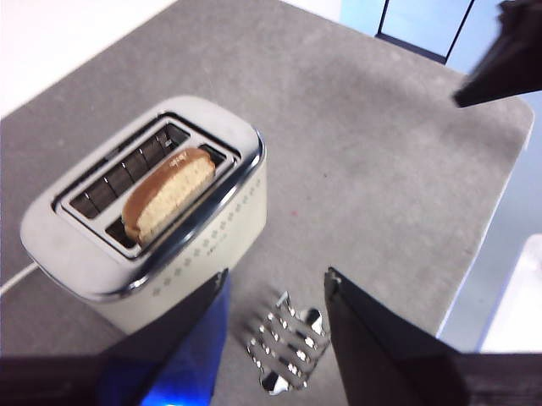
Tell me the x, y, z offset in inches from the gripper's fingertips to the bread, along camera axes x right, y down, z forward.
(-3.4, -2.2, 8.9)
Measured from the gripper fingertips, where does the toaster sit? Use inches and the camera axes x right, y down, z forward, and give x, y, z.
(-7.6, 0.2, 9.2)
